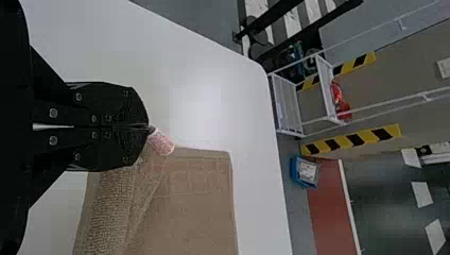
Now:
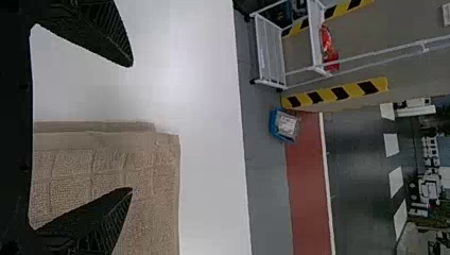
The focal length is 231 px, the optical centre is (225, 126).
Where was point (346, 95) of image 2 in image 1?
[361, 141]
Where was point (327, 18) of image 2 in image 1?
[335, 75]
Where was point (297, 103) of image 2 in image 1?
[316, 150]
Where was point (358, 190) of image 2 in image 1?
[391, 244]
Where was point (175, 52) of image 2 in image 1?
[237, 112]
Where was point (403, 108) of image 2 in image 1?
[429, 155]
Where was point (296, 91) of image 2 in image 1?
[314, 139]
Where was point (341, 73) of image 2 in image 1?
[354, 122]
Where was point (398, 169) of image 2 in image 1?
[436, 223]
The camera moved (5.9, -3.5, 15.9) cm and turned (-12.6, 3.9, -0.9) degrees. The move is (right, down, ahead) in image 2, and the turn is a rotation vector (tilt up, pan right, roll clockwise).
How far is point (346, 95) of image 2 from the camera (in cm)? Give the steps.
In image 1: (361, 141)
Lens distortion: small
Without the rotation = (361, 141) rotated by (12.6, -3.9, 0.9) degrees = (342, 92)
Disparity in x = 342 - 346 = -4 px, too small to triangulate
Depth by eye: about 169.9 cm
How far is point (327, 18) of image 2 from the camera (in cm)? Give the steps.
In image 1: (335, 75)
Lens distortion: small
Without the rotation = (335, 75) rotated by (12.6, -3.9, 0.9) degrees = (325, 22)
Disparity in y = 22 - 18 = 4 px, too small to triangulate
Depth by eye: about 176.3 cm
